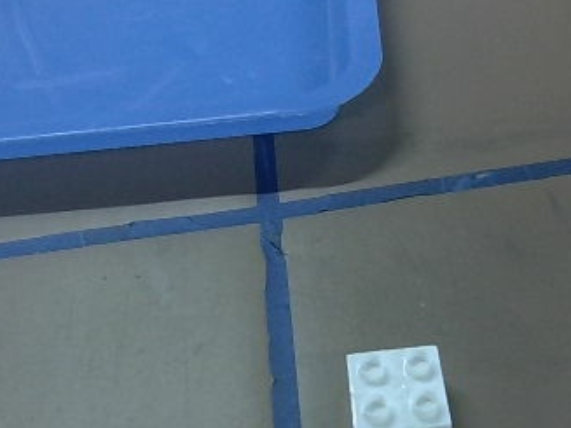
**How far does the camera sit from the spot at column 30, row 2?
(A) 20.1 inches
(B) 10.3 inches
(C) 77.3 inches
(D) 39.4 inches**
(A)

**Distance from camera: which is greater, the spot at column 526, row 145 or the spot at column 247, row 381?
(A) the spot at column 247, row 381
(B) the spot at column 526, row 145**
(B)

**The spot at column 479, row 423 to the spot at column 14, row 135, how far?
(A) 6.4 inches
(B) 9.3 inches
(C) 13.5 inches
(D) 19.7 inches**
(B)

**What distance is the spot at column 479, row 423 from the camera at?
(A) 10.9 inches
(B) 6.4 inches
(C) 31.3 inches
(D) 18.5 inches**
(A)

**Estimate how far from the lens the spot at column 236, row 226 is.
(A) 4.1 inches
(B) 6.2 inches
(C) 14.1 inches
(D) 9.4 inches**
(C)

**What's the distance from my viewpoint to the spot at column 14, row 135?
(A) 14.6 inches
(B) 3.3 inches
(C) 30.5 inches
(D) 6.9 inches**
(A)

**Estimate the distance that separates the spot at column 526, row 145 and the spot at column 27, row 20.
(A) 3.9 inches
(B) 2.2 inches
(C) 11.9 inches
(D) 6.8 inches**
(C)

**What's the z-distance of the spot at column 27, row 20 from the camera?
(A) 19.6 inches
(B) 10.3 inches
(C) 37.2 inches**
(A)

